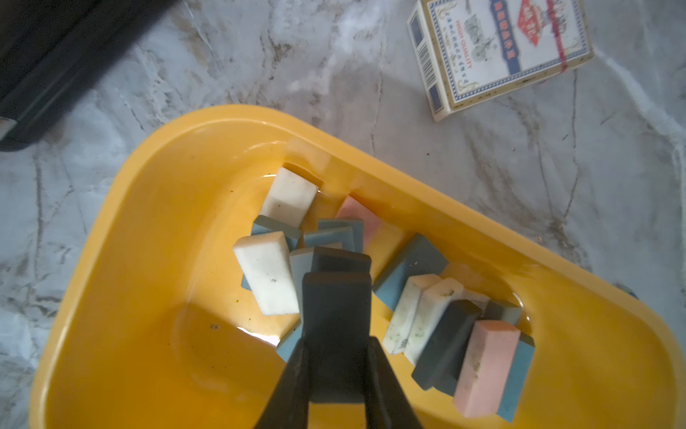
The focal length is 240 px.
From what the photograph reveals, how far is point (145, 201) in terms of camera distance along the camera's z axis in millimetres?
93

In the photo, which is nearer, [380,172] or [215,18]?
[380,172]

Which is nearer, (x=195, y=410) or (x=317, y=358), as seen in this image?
(x=317, y=358)

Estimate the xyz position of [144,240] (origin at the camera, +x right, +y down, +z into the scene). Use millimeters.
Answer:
(-83, 11, 104)

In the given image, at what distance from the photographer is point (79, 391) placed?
0.321 feet

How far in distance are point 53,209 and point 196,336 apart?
111 millimetres

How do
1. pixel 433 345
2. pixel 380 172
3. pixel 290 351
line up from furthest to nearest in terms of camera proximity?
pixel 290 351
pixel 433 345
pixel 380 172

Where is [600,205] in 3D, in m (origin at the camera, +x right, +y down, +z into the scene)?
(0.174, -0.005, 0.160)

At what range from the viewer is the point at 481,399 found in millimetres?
122

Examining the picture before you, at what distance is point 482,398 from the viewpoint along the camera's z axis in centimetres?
12.2

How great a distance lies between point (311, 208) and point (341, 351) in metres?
0.08

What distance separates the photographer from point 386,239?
0.15 m

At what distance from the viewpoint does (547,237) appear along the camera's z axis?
0.524 feet

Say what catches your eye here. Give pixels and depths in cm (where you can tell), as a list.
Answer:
- white eraser (268,276): 12.0 cm
- pale blue eraser (298,267)
- pink eraser (484,367): 11.9 cm

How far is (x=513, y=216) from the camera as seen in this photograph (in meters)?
0.16

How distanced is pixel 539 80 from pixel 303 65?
13.5cm

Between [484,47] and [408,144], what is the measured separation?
0.197ft

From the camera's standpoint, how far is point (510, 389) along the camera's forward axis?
14.0cm
